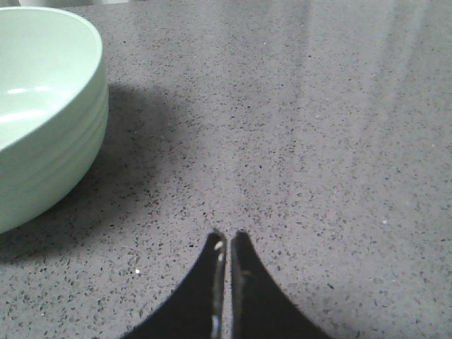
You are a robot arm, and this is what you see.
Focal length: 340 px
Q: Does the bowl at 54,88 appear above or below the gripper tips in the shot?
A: In the shot, the bowl at 54,88 is above the gripper tips.
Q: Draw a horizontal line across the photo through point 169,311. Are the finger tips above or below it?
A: The finger tips appear above point 169,311 in the photo.
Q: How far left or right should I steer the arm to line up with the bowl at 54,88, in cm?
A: The lateral shift required before the jaws line up with the bowl at 54,88 is 15.1 cm to the left.
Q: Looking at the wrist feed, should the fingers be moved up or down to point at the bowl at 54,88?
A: To face the bowl at 54,88 head-on, the arm should shift in its camera frame up.
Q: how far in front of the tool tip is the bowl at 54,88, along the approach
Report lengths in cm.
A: Along where the gripper points, the separation between its tips and the bowl at 54,88 is 21.3 cm.
